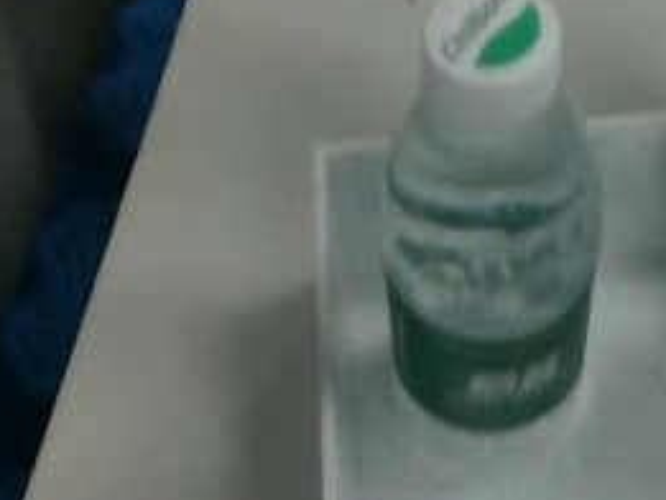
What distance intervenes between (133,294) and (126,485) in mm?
75

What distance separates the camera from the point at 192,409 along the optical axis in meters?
0.528

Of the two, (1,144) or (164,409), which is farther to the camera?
(1,144)

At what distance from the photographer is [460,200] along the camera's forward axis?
1.246 ft

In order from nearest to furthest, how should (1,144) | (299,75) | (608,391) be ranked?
(608,391)
(299,75)
(1,144)

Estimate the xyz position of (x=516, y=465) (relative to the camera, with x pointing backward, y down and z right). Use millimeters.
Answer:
(-498, 70, 60)

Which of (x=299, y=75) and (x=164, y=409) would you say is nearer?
(x=164, y=409)

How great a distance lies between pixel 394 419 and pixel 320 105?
0.456ft

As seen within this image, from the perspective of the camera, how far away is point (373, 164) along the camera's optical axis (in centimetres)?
49.6

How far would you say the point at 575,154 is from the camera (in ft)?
1.256

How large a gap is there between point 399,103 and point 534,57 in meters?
0.241

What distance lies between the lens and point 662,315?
0.519 metres

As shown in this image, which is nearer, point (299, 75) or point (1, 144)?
point (299, 75)

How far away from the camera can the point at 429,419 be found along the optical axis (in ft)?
1.578

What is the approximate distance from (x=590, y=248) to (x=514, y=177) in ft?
0.158

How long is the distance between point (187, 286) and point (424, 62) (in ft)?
0.724

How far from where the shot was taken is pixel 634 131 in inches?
19.24

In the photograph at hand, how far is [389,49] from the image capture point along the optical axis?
600 millimetres

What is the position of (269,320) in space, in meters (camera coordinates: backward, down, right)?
(-0.543, 0.025, -0.022)

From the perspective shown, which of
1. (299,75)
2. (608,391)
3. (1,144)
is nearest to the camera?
(608,391)

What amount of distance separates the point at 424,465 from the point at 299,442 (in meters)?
0.044

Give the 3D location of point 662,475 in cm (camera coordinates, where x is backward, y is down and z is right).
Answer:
(-49.0, 7.2, 10.5)

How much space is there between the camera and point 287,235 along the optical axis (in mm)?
561
